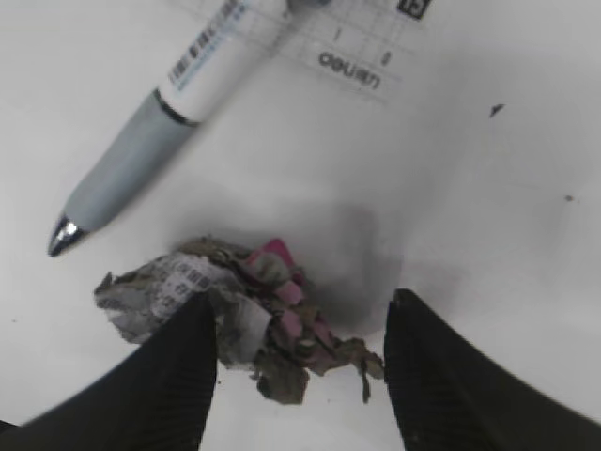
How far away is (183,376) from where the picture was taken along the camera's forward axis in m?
0.091

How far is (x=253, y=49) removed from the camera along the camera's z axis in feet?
0.304

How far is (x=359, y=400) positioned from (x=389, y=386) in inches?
1.41

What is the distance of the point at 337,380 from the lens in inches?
5.67

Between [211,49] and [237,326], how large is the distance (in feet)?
0.201

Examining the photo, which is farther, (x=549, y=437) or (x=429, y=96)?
(x=429, y=96)

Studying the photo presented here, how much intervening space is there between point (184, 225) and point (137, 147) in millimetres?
27

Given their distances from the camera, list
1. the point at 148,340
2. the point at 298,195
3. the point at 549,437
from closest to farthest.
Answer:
the point at 549,437
the point at 148,340
the point at 298,195

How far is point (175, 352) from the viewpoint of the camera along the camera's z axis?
0.288 feet

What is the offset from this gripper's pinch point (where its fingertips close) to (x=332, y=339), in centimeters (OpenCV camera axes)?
(0.9, 1.0, 0.2)

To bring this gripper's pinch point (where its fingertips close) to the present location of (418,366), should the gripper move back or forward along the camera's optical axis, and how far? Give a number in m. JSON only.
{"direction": "back", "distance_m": 0.028}

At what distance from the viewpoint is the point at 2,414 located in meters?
0.167

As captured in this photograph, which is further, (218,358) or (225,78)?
(218,358)

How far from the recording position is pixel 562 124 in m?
0.101

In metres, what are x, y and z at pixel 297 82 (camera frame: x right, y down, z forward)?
(-0.001, -0.028, 0.101)

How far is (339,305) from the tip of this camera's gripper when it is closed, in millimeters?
15

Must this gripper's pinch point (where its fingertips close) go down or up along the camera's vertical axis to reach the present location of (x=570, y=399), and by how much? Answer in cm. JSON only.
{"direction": "down", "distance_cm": 3.2}

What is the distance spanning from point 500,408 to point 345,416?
0.092 metres

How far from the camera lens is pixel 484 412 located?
68mm

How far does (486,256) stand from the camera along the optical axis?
0.118m

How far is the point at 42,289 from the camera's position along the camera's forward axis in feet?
0.448

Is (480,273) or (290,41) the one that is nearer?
(290,41)

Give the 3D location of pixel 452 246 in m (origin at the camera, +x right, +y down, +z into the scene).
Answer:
(0.038, 0.010, 0.118)

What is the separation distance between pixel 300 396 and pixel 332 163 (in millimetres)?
58

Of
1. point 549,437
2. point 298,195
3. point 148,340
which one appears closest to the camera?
point 549,437

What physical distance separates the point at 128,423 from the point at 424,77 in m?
0.084

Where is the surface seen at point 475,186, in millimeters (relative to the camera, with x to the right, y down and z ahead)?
(41, -5, 109)
